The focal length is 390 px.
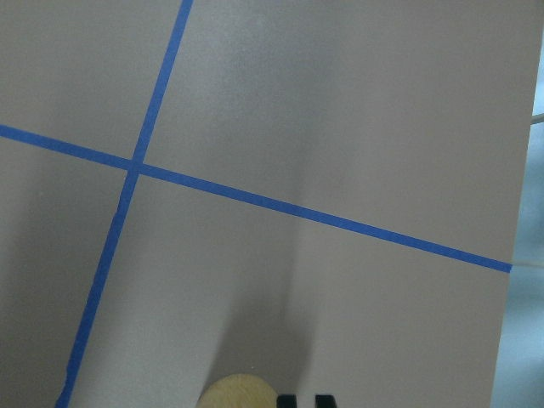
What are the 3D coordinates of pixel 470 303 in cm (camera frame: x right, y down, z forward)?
(20.6, 10.5, 41.0)

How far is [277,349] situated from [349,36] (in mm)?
328

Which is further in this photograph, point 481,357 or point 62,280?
point 481,357

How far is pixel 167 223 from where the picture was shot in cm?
36.0

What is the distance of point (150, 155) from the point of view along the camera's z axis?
0.364 metres

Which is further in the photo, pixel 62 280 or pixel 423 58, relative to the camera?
pixel 423 58

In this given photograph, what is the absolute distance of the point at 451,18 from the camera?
0.447 meters

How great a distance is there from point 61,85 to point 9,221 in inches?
5.06

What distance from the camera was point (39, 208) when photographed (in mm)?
340

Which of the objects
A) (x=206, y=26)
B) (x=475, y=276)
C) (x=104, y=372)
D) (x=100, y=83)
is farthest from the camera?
(x=475, y=276)

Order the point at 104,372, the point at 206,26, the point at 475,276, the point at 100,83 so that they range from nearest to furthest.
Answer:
1. the point at 104,372
2. the point at 100,83
3. the point at 206,26
4. the point at 475,276

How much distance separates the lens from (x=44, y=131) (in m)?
0.348

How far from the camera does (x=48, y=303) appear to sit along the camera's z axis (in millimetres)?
333

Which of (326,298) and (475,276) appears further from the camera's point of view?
(475,276)

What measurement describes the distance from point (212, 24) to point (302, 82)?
106 millimetres

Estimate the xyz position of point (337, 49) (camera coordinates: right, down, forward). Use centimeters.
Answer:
(6.8, -16.1, 41.4)

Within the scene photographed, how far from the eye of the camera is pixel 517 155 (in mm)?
442

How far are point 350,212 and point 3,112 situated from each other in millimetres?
331

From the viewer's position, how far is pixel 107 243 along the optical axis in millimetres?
348

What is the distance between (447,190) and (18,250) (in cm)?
41.5

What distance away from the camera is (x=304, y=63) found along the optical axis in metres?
0.405

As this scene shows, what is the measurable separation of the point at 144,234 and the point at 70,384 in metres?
0.138

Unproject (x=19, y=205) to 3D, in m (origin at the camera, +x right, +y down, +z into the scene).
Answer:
(-0.218, 0.002, 0.337)
